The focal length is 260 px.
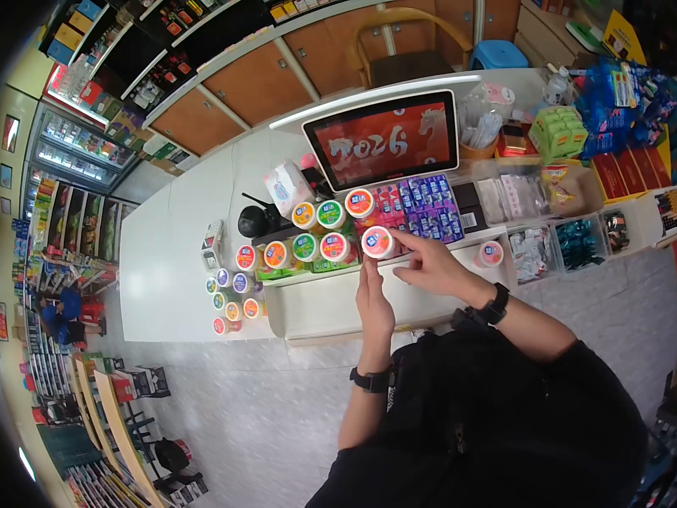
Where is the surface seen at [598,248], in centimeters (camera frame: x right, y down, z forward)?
(79.3, -2.0, 49.3)

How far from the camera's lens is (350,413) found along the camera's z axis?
36.7 cm

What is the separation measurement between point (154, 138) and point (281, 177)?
1.84 metres

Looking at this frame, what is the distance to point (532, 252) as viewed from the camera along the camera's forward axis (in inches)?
22.43

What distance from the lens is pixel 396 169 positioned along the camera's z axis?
47.2cm

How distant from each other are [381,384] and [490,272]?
37.5 cm

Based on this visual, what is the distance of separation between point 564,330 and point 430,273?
9.28 inches

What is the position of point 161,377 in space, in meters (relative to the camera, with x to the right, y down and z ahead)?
(-1.920, 1.279, 2.054)

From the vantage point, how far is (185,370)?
1.97 m

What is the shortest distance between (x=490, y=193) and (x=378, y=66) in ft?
4.34

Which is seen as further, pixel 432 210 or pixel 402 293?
pixel 402 293

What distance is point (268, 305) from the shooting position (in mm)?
705

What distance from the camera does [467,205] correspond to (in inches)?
19.88

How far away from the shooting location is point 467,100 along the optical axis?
0.43m

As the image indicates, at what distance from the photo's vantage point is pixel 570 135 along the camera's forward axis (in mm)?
358

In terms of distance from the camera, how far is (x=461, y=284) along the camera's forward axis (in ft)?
1.08

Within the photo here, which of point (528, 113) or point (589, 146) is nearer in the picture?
point (589, 146)

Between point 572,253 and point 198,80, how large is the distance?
2085 millimetres

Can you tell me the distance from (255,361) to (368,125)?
1667 millimetres

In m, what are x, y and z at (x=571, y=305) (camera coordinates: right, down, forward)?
(1.429, 0.323, 1.103)

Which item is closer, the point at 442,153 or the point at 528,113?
the point at 442,153
